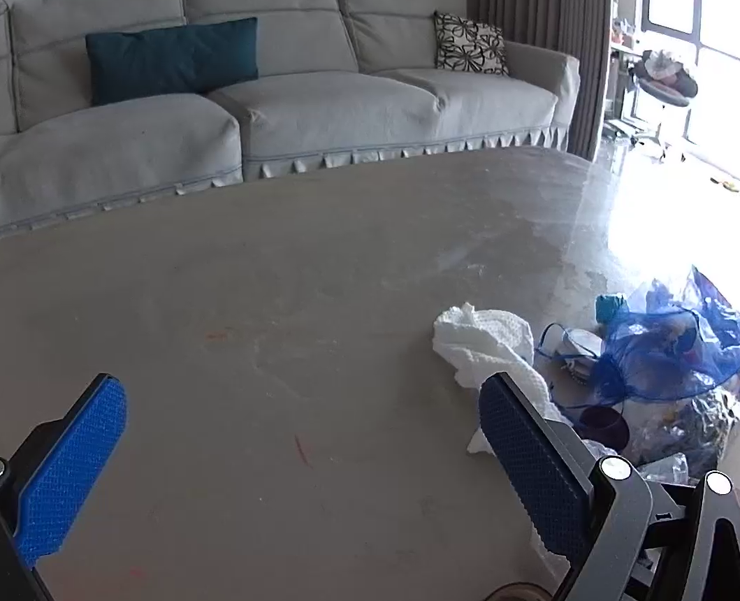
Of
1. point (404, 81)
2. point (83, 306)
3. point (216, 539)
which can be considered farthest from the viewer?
point (404, 81)

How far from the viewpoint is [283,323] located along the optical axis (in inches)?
14.46

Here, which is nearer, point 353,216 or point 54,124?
point 353,216

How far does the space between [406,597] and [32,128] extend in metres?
1.598

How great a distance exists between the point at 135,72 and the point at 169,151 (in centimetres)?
48.8

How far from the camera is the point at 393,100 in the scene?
4.384ft

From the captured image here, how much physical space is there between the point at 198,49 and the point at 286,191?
3.628ft

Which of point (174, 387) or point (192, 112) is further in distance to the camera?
point (192, 112)

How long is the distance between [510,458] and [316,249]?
0.390 metres

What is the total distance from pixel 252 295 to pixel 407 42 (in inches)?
74.28

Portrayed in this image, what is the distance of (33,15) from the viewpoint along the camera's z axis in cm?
98.3

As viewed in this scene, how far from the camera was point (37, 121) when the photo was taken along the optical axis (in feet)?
3.653

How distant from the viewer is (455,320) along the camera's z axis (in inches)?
14.43

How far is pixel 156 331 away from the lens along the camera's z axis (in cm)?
34.3

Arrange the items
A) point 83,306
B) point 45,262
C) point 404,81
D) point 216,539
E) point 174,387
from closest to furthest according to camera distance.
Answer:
point 216,539 → point 174,387 → point 83,306 → point 45,262 → point 404,81

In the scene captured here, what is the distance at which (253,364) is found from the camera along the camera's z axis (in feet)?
1.071

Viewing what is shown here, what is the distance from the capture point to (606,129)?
2758 millimetres

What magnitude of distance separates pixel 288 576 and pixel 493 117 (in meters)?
1.727

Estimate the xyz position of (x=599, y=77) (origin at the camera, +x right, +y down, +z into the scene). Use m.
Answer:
(1.236, -1.081, 1.768)

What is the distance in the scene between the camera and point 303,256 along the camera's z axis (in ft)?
1.493

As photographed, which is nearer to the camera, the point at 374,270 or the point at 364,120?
the point at 374,270

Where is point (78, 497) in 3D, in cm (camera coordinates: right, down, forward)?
(-6.3, 4.7, 7.3)

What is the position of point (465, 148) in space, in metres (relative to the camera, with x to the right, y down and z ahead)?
(0.387, -0.582, 1.588)
